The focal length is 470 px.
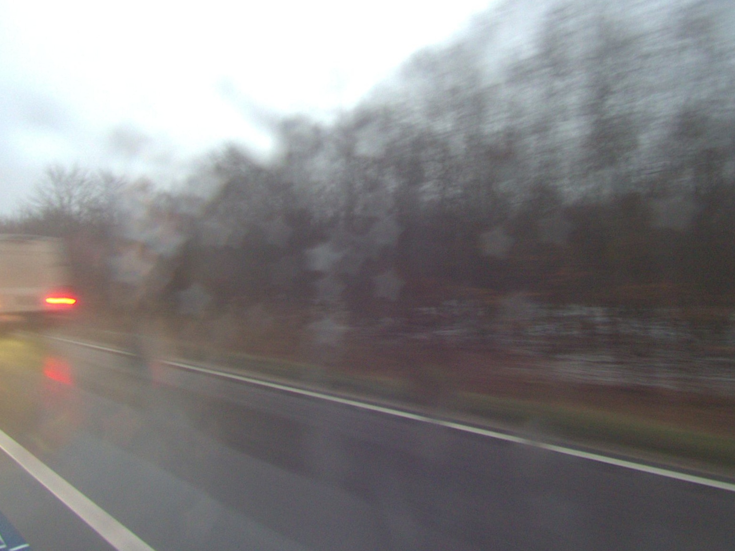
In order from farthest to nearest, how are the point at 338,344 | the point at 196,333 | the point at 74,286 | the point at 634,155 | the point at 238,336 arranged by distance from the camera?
the point at 196,333 > the point at 238,336 > the point at 338,344 > the point at 74,286 > the point at 634,155

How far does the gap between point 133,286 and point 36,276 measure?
23717mm

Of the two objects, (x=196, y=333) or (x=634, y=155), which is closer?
(x=634, y=155)

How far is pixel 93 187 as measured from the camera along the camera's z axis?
1586 inches

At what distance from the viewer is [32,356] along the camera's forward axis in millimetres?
9494

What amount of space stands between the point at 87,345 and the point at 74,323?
22.5 inches

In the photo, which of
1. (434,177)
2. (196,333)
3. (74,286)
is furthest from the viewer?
(196,333)

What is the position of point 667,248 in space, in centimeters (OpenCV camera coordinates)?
(671, -59, 1077)

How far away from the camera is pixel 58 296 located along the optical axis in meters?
10.1

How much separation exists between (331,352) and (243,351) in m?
3.16

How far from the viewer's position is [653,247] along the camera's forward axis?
35.2 feet

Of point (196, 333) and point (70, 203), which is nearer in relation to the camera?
point (196, 333)

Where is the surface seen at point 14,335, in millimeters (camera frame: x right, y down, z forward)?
(-7201, 1186, 9465)

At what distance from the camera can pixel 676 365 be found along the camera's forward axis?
52.8 ft

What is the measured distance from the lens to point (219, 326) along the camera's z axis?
18.1 meters

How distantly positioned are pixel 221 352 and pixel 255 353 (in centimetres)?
203

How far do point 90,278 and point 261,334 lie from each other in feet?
22.2

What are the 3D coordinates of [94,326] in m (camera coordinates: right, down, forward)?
(-6.21, 1.14, 10.58)

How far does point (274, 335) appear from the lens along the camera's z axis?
1611 cm

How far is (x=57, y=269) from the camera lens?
33.2 ft

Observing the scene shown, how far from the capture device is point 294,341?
15.6 meters

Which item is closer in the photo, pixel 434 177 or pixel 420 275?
pixel 420 275

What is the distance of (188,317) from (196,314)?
935mm
